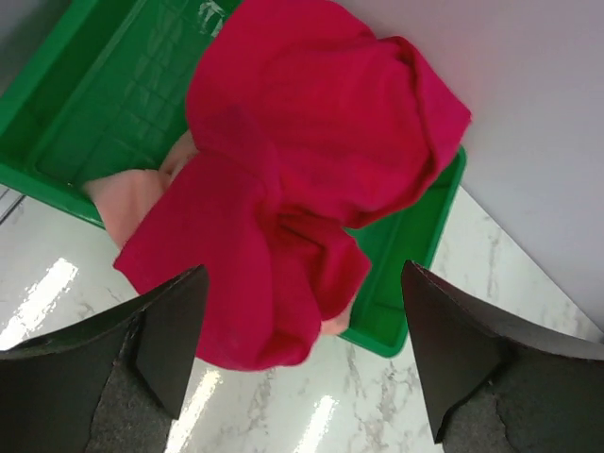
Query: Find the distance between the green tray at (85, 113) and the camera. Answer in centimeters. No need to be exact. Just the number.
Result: 29
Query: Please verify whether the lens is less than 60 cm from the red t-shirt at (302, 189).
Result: yes
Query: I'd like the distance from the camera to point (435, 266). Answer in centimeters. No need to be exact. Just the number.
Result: 47
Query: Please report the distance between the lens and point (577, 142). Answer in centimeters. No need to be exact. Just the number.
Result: 35
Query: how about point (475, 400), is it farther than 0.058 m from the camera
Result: yes
